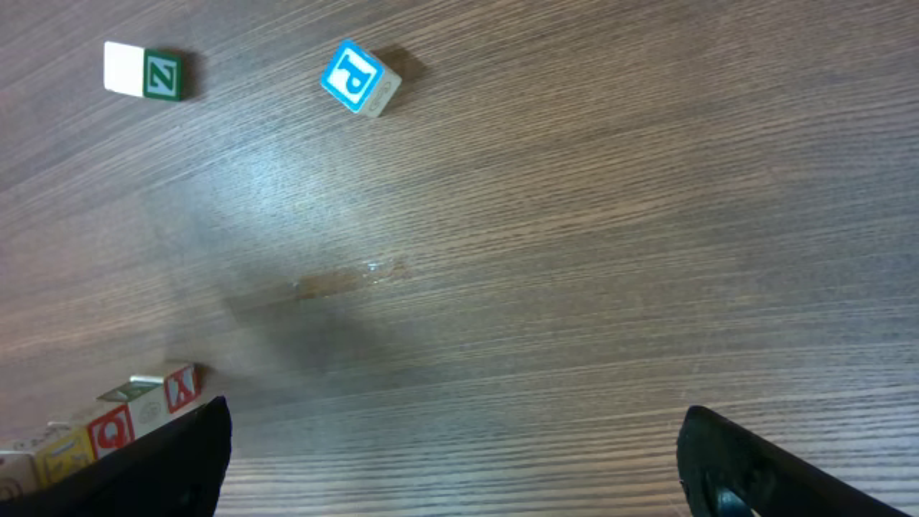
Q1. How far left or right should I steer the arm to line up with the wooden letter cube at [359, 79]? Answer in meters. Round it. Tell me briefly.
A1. Estimate: 0.05 m left.

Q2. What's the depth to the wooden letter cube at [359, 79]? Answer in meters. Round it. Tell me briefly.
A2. Around 0.26 m.

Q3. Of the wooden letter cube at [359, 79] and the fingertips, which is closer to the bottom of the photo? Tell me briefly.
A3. The fingertips are closer to the bottom edge than the wooden letter cube at [359, 79].

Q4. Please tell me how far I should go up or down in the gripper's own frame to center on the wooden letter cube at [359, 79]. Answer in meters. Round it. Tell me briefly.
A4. Around 0.05 m up, I think.

